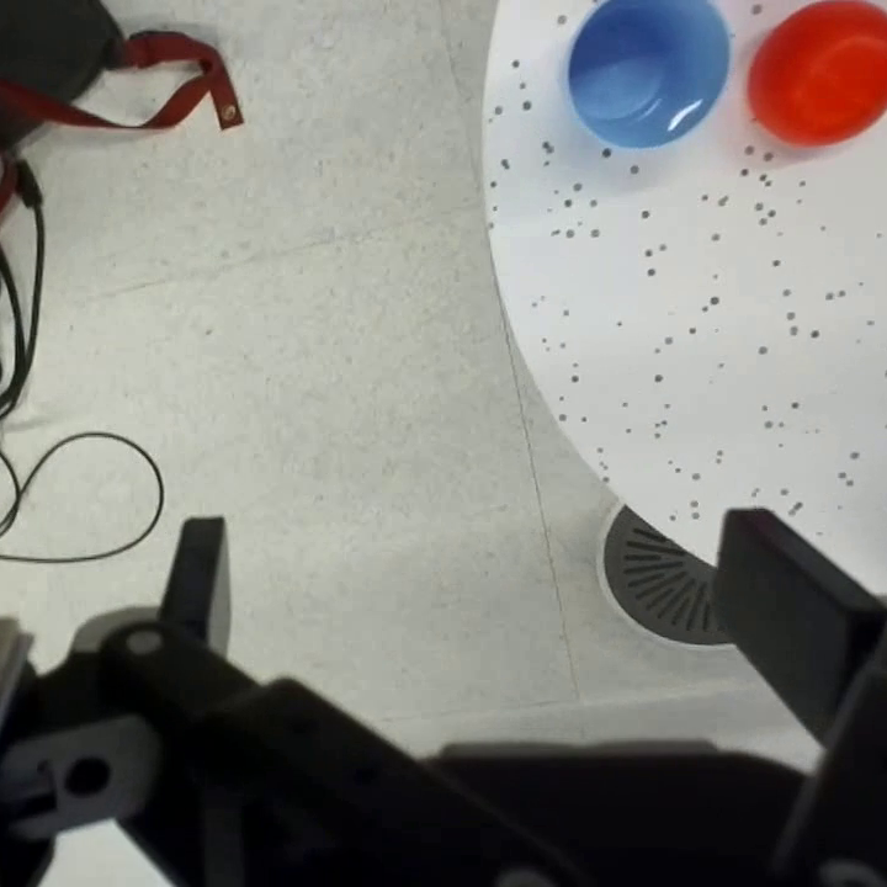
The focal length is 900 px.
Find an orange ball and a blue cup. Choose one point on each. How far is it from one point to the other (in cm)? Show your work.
Orange ball: at (829, 69), depth ≈ 29.7 cm
Blue cup: at (648, 57), depth ≈ 31.8 cm
Offset in the image plane ≈ 5.4 cm
Depth offset = 31.8 − 29.7 = 2.1 cm
Total distance = √(offset in the image plane² + depth offset²) = √(5.4² + 2.1²) = 5.8 cm
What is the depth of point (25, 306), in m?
1.021
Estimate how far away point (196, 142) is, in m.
0.920
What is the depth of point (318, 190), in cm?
91.7
